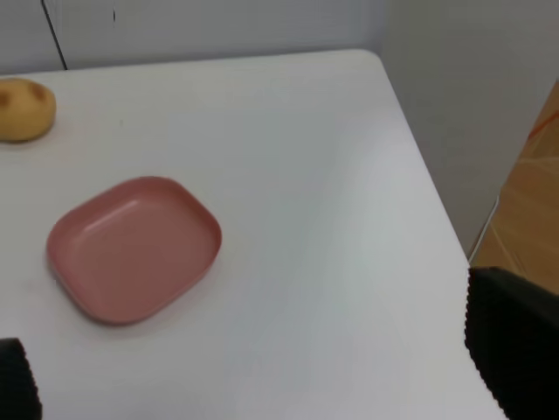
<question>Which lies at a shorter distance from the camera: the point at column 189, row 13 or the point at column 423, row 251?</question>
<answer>the point at column 423, row 251</answer>
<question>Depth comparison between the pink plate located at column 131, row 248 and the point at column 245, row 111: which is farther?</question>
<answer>the point at column 245, row 111</answer>
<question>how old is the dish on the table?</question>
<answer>I can't tell its age from a photo.</answer>
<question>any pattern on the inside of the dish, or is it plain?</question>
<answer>Plain, no visible pattern</answer>
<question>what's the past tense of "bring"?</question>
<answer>Brought</answer>
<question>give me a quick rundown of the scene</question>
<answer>A white tabletop holds a pinkish-red, rounded-corner dish on the left, with a yellowish rounded object partly cut off at the left edge. Black gripper fingers show at the lower left and right edges. Grey panels stand behind and beside the table, and there's a brown surface at the far right.</answer>
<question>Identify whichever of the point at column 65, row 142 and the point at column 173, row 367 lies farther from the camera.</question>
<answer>the point at column 65, row 142</answer>
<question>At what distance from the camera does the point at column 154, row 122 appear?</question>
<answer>approx. 59.1 centimeters</answer>
